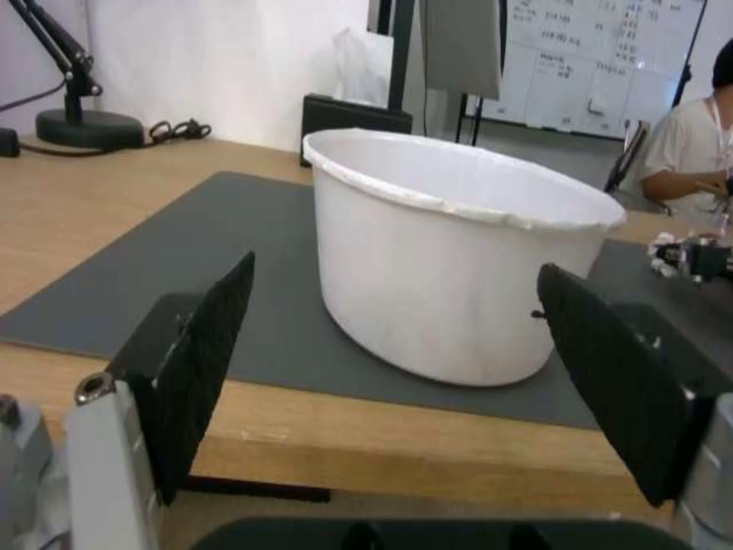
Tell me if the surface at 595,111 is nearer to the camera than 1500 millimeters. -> No
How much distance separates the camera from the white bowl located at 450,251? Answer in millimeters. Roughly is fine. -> 201 millimeters
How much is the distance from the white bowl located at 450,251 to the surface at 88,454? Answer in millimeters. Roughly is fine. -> 170 millimeters
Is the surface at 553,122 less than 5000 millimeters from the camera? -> Yes
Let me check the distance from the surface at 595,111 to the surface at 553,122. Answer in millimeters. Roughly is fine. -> 325 millimeters
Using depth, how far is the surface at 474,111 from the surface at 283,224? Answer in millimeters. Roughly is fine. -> 2448 millimeters
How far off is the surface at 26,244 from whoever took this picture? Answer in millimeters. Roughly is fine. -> 314 millimeters
